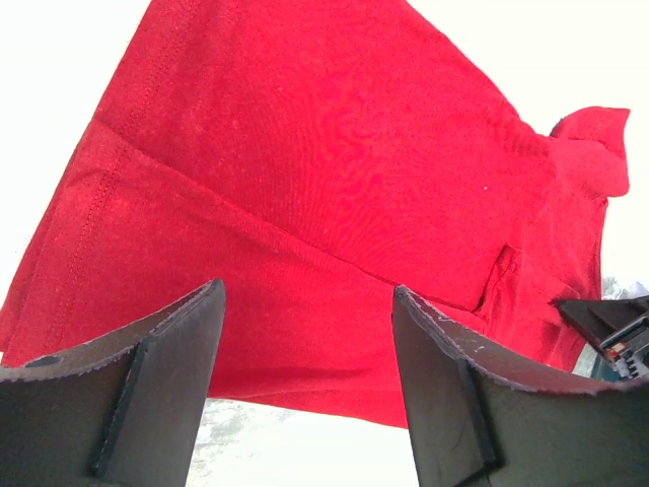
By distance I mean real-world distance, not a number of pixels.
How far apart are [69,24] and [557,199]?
1.656ft

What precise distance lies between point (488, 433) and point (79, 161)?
0.235 m

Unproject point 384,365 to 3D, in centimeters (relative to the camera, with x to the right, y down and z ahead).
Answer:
(5.7, 11.0, 36.3)

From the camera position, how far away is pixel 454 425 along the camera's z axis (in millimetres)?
79

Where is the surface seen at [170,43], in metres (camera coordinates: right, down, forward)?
(-0.094, -0.125, 0.242)

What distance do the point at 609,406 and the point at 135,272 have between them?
251 millimetres

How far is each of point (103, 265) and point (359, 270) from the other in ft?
0.627

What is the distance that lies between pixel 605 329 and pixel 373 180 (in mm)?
328

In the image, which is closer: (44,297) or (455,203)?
(44,297)

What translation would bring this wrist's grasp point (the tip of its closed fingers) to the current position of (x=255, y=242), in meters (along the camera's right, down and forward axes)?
(-0.043, -0.020, 0.135)

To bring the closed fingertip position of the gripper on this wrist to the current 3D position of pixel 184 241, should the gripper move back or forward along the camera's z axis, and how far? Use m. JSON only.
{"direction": "forward", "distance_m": 0.110}

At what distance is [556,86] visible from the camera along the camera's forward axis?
18.13 inches

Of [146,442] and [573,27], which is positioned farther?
[573,27]

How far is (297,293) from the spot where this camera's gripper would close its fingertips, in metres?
0.161

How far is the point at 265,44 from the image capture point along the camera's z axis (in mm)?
272

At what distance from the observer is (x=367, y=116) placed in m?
0.323

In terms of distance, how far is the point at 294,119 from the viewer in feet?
0.954

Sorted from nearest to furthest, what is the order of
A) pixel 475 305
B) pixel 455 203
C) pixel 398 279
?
pixel 398 279, pixel 455 203, pixel 475 305

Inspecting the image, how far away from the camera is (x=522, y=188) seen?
1.447 ft

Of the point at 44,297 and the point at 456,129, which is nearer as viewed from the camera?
the point at 44,297

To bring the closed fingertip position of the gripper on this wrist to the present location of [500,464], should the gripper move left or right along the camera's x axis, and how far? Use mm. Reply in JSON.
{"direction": "right", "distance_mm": 35}

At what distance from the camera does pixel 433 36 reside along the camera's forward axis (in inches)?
13.63

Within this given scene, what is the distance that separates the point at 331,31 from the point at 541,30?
28.2 centimetres

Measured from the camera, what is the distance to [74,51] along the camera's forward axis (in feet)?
0.723

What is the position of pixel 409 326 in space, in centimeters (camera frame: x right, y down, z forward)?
(2.6, 2.5, 12.2)

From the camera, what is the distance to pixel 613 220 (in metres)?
0.573

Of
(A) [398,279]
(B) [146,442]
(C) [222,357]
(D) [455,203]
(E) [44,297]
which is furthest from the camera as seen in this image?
(D) [455,203]
